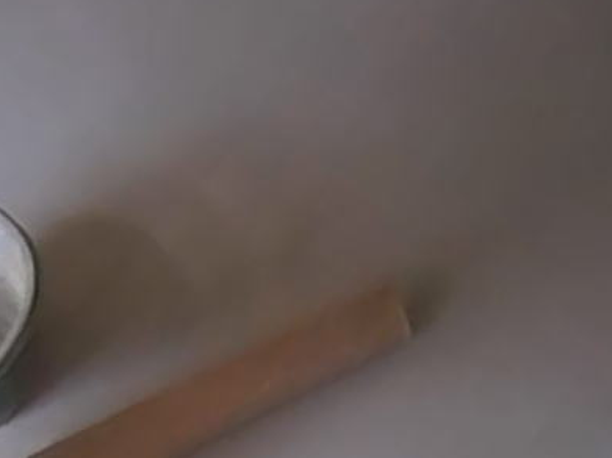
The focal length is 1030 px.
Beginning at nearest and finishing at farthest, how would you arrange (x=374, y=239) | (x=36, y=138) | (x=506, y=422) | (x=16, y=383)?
(x=506, y=422), (x=16, y=383), (x=374, y=239), (x=36, y=138)

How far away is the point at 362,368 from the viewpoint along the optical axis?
109.0 centimetres

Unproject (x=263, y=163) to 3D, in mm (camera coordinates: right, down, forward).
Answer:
(-54, -84, 1350)

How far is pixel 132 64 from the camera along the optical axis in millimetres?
1454

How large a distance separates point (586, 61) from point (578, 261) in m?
0.27

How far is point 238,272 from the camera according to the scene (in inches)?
49.28

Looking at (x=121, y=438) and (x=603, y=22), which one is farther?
(x=603, y=22)

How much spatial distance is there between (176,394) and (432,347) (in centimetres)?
28.7

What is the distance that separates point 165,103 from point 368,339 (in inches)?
18.86

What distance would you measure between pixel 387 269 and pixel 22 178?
49.9cm

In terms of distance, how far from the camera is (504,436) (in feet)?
3.34

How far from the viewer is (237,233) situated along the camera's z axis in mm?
1285

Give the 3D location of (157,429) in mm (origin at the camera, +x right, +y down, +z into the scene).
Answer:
(-160, 215, 1097)

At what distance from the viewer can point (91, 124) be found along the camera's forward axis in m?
1.41

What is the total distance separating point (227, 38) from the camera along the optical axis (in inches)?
56.89

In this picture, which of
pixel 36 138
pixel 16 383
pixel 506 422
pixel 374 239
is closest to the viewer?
pixel 506 422

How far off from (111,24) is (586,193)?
70.0 cm

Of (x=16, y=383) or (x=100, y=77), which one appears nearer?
(x=16, y=383)

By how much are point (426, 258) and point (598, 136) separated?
1.085ft

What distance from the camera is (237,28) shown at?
1444mm

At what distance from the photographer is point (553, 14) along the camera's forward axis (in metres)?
1.36

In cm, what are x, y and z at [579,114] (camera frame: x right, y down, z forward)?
(37.4, -15.5, 142.0)
